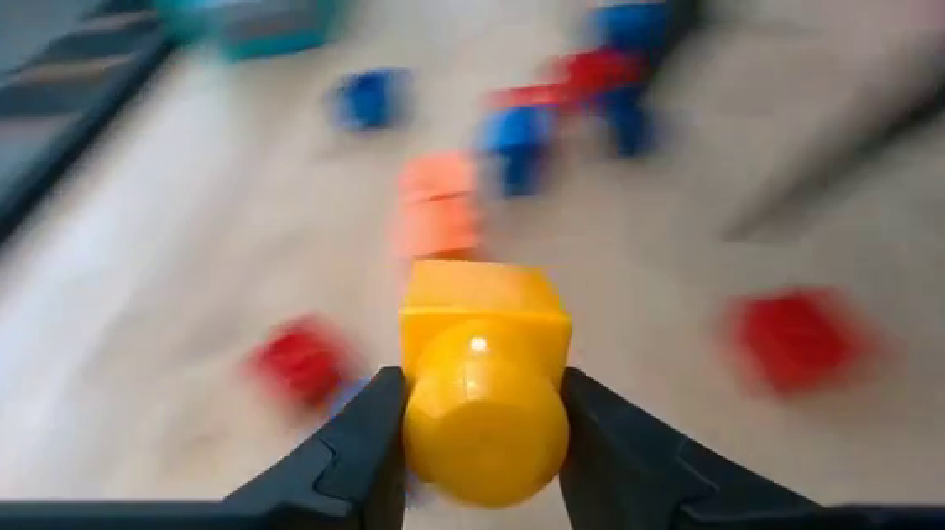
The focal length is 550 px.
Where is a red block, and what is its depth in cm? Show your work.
Position in the image: (803, 344)
Opposite edges: (786, 294), (816, 387)
Span in the image = sqrt((816 - 786)^2 + (387 - 294)^2) = 98 px
Actual span ≈ 3.3 cm
Depth = focal length * actual span / span in the image = 550 * 3.3 / 98 = 18.5 cm
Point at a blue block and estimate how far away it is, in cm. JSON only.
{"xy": [616, 31], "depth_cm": 31.4}
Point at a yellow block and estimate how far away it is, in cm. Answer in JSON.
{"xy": [482, 316], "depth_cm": 9.6}
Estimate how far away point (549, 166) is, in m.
0.291
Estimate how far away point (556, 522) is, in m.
0.176
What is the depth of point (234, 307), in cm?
26.7
